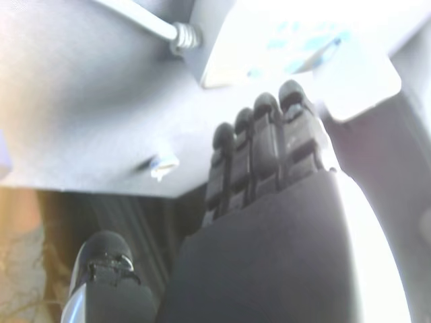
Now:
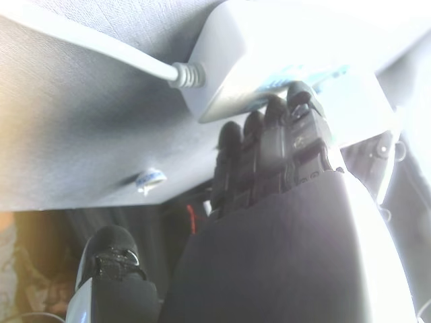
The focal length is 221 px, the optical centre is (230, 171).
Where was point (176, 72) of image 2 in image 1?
[176, 31]
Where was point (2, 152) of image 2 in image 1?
[25, 118]
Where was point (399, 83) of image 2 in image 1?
[414, 63]
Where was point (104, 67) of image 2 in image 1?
[111, 30]
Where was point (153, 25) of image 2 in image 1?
out of view
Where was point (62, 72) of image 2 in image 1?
[75, 33]
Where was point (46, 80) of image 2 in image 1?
[61, 41]
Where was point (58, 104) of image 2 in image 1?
[73, 68]
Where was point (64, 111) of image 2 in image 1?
[79, 76]
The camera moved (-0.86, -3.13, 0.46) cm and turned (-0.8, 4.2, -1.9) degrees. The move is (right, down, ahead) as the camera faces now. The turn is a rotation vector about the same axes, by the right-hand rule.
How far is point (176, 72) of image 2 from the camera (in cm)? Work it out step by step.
Match in image 1: (176, 31)
Lens distortion: small
Corrected for the turn = (176, 31) rotated by (0.8, -4.2, 1.9) degrees = (163, 22)
Parallax in y = 22 − 72 = -50 px
Pixels from centre = 22 − 171 = -149 px
Depth = (focal length × move down − pixels from centre × move ahead) ÷ parallax = (221 × (-3.13) − (-149) × 0.46) ÷ (-50) = (-691.73 − (-68.54)) ÷ (-50) = -623.19 ÷ (-50) = 12.5 cm
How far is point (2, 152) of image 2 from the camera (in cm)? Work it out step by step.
Match in image 1: (25, 118)
Lens distortion: too large to triangulate
Estimated depth ≈ 13.3 cm
